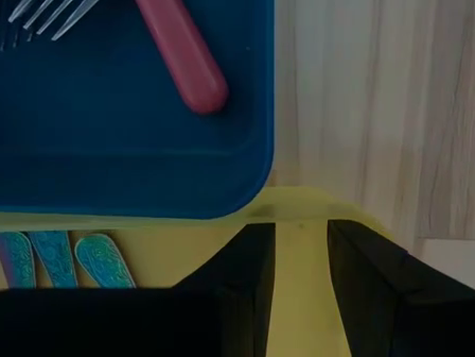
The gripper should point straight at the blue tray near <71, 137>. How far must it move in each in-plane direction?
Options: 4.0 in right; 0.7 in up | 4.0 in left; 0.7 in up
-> 4.0 in left; 0.7 in up
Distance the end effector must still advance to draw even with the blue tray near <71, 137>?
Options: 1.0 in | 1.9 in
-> 1.9 in
